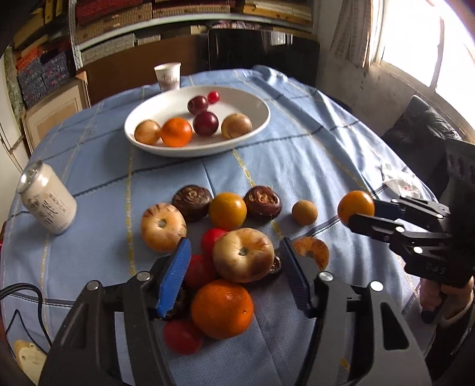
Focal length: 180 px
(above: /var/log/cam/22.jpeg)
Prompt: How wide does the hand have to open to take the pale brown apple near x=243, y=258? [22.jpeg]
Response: 1.8 inches.

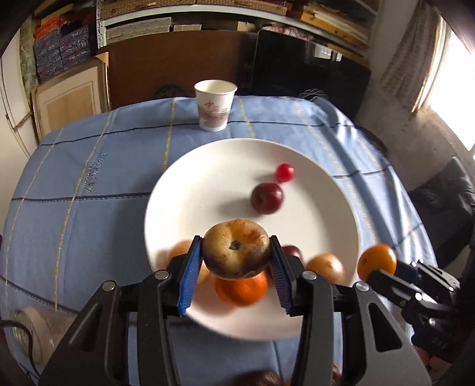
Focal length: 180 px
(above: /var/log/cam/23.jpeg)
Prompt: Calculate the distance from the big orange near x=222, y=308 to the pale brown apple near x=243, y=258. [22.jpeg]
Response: 1.5 inches.

